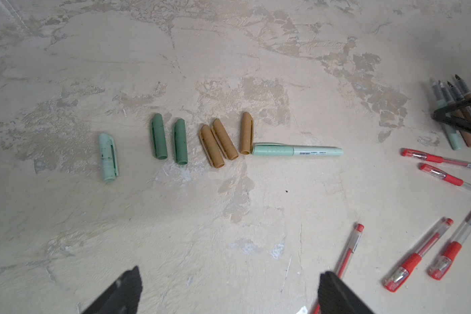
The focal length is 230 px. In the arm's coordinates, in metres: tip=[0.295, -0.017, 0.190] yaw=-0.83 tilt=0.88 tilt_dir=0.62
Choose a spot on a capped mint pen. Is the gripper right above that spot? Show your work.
Capped mint pen: pixel (297, 150)
Going straight down, the gripper lands at: (204, 270)
Gap right in the image ~ 0.124 m
Gap up in the image ~ 0.140 m
Image right, in the arm's axes = (cos(yaw), sin(yaw)) = (cos(-0.83), sin(-0.83)) = (0.675, -0.738)
Image up, in the arm's axes = (-sin(yaw), cos(yaw)) = (0.738, 0.675)
Move = gap right * image right + gap up * image up = 0.124 * (0.675, -0.738) + 0.140 * (0.738, 0.675) = (0.187, 0.003) m
New position = tip + move = (0.295, -0.017) + (0.187, 0.003) = (0.482, -0.014) m
Length of the move = sqrt(0.187**2 + 0.003**2) = 0.187 m
Lined up (within 0.02 m)? 0.187 >= 0.02, so no
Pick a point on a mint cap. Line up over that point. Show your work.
Mint cap: pixel (108, 158)
Going straight down, the gripper lands at: (204, 270)
Gap right in the image ~ -0.118 m
Gap up in the image ~ 0.115 m
Image right, in the arm's axes = (cos(yaw), sin(yaw)) = (cos(-0.83), sin(-0.83)) = (0.675, -0.738)
Image up, in the arm's axes = (-sin(yaw), cos(yaw)) = (0.738, 0.675)
Move = gap right * image right + gap up * image up = -0.118 * (0.675, -0.738) + 0.115 * (0.738, 0.675) = (0.005, 0.165) m
New position = tip + move = (0.295, -0.017) + (0.005, 0.165) = (0.300, 0.148) m
Length of the move = sqrt(0.005**2 + 0.165**2) = 0.165 m
Lined up before the move (within 0.02 m)? 0.165 >= 0.02, so no
